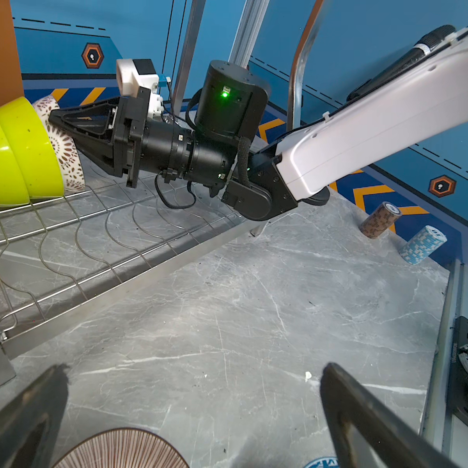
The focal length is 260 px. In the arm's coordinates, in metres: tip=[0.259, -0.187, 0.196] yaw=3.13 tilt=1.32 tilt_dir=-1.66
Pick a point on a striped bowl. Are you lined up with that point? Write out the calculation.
Striped bowl: at (121, 450)
Where the gripper would land if it went straight down: (144, 454)
Error right in the picture ≈ -0.016 m
Error up in the picture ≈ 0.003 m
Picture right, in the arm's axes = (cos(yaw), sin(yaw)) = (cos(3.13), sin(3.13)) = (-1.000, 0.012)
Picture up, in the arm's axes = (-sin(yaw), cos(yaw)) = (-0.012, -1.000)
Move = error right × picture right + error up × picture up = -0.016 × (-1.000, 0.012) + 0.003 × (-0.012, -1.000) = (0.016, -0.003) m
Target = tip + move = (0.259, -0.187) + (0.016, -0.003) = (0.275, -0.190) m
Length of the move = √(0.016² + (-0.003)²) = 0.016 m
Lined up (within 0.02 m)? 0.016 < 0.02, so yes
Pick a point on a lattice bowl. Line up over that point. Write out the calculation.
Lattice bowl: at (66, 158)
Where the gripper would land if it went straight down: (144, 454)
Error right in the picture ≈ -0.129 m
Error up in the picture ≈ 0.234 m
Picture right, in the arm's axes = (cos(yaw), sin(yaw)) = (cos(3.13), sin(3.13)) = (-1.000, 0.012)
Picture up, in the arm's axes = (-sin(yaw), cos(yaw)) = (-0.012, -1.000)
Move = error right × picture right + error up × picture up = -0.129 × (-1.000, 0.012) + 0.234 × (-0.012, -1.000) = (0.126, -0.236) m
Target = tip + move = (0.259, -0.187) + (0.126, -0.236) = (0.385, -0.423) m
Length of the move = √(0.126² + (-0.236)²) = 0.268 m
Already lined up (within 0.02 m)? 0.268 ≥ 0.02, so no
